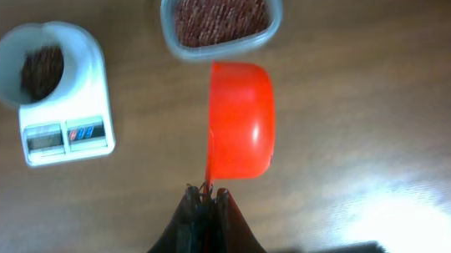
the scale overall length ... 8.6 in
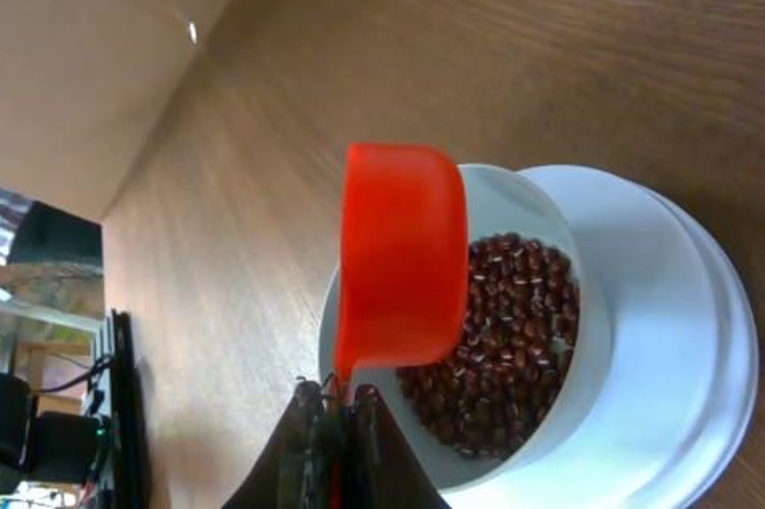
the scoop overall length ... 1.8 in
